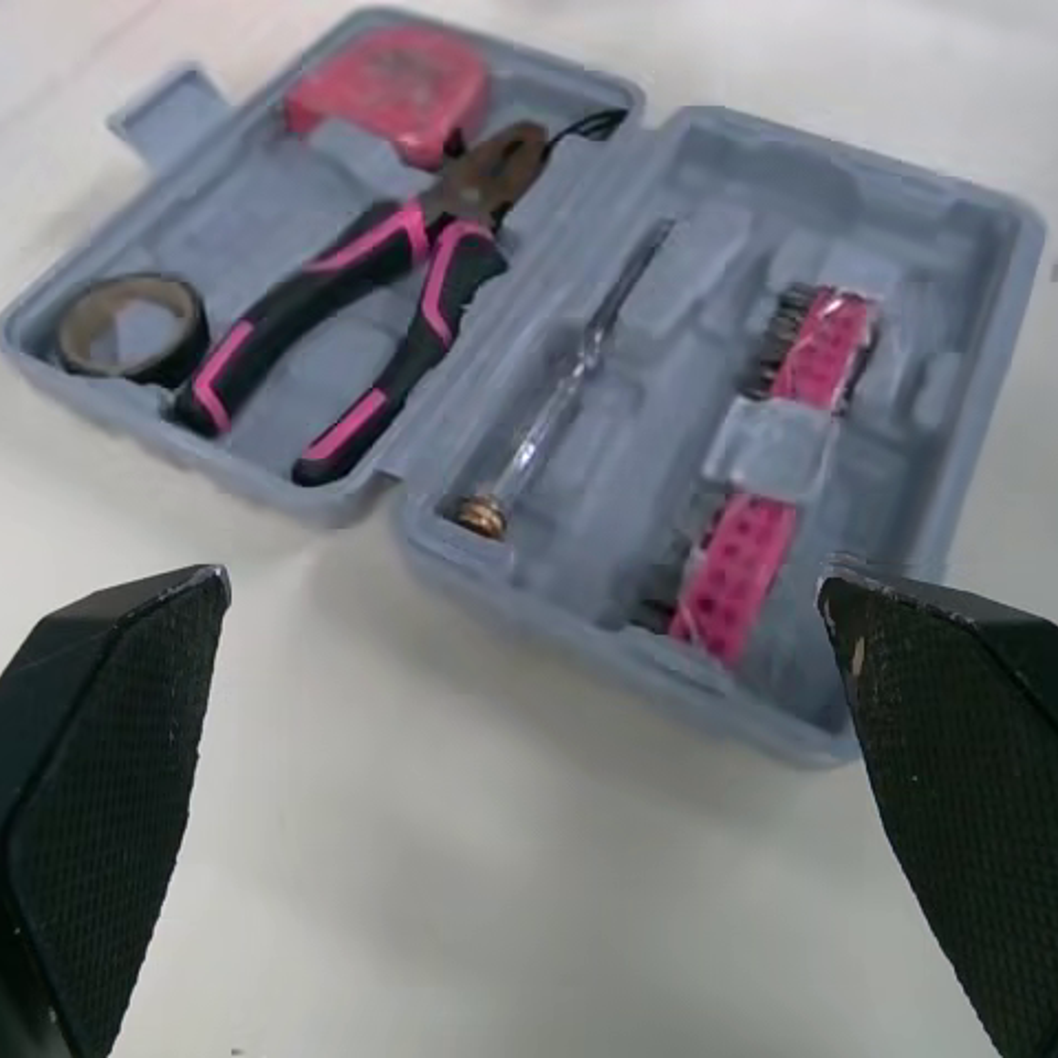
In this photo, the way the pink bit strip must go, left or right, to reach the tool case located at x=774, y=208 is right.
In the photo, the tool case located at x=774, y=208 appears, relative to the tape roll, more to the right.
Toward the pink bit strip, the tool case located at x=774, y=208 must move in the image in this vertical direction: down.
